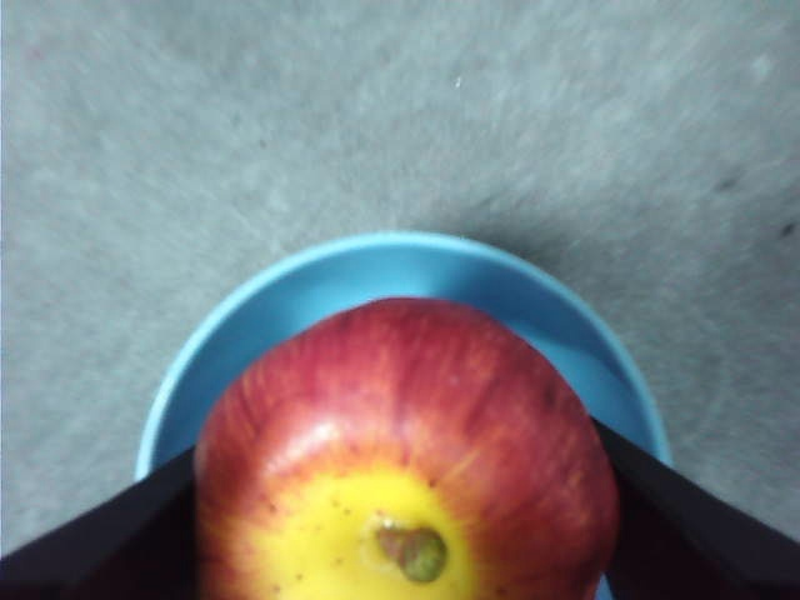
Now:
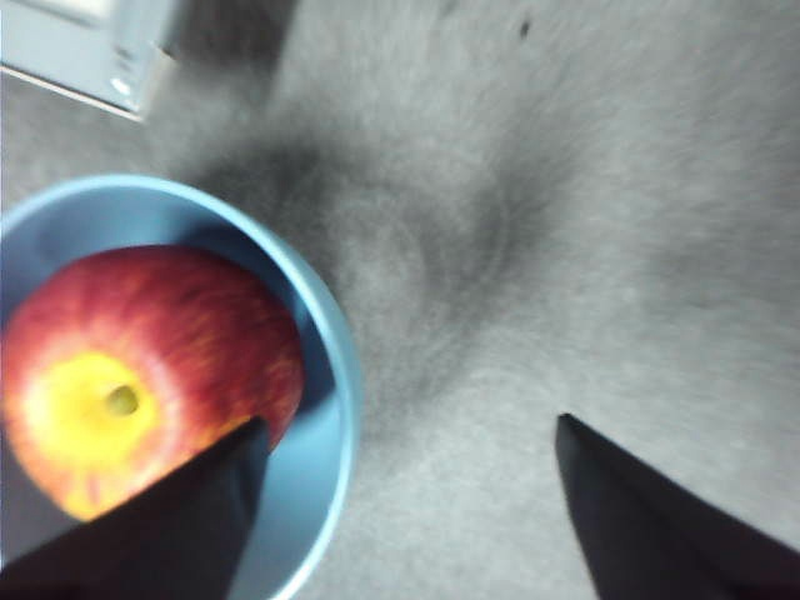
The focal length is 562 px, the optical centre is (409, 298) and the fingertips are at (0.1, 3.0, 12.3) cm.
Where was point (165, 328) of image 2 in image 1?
[537, 451]
